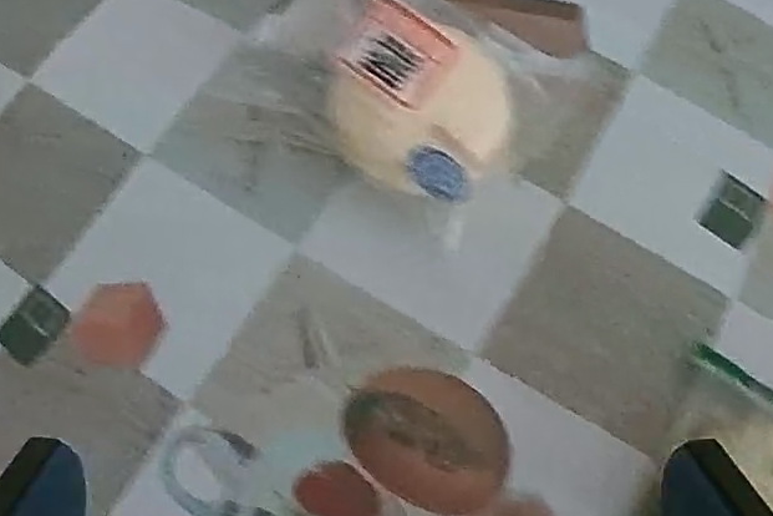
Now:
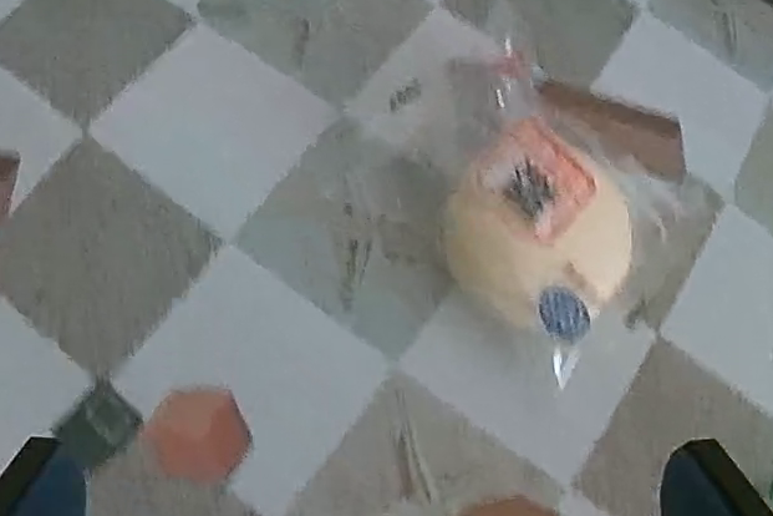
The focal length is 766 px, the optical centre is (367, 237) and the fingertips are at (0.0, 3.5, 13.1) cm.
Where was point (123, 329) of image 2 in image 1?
[57, 240]
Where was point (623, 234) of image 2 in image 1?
[496, 97]
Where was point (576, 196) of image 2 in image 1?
[438, 61]
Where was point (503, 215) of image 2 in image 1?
[368, 88]
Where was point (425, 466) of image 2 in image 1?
[326, 338]
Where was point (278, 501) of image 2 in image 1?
[188, 380]
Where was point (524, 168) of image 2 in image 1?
[383, 42]
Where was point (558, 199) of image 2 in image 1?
[419, 65]
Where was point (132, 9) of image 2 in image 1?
out of view
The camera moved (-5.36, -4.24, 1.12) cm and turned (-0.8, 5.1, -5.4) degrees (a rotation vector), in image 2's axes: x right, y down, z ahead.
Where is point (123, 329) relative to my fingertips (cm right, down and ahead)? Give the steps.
Same point in image 1: (57, 240)
Lens distortion: too large to triangulate
Depth ≈ 22.9 cm
Right of the camera ≈ -7.6 cm
Down from the camera ≈ 2.9 cm
Offset = (right, down, depth) - fingertips = (-7.6, 2.9, 22.9) - (0.0, 3.5, 13.1) = (-7.6, -0.6, 9.8) cm
If I closed now, would that point be between the fingertips? no
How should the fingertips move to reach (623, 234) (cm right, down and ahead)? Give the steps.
Same point in image 1: (496, 97)
Lens distortion: small
With the camera's turn undone = (496, 97) rotated by (0.8, -5.1, 5.4) degrees = (440, 97)
Disparity in x = 440 - 623 = -183 px
Pixels from centre = 440 - 367 = 73 px
Depth = (focal length · move right - pixels from centre · move ahead) / disparity = (766 · (-5.36) - 73 · 1.12) / (-183) = (-4105.76 - 81.76) / (-183) = -4187.52 / (-183) = 22.9 cm
Right of the camera ≈ 7.9 cm
Down from the camera ≈ -0.1 cm
Offset = (right, down, depth) - fingertips = (7.9, -0.1, 22.9) - (0.0, 3.5, 13.1) = (7.9, -3.6, 9.8) cm
If I closed now, would that point be between the fingertips? no
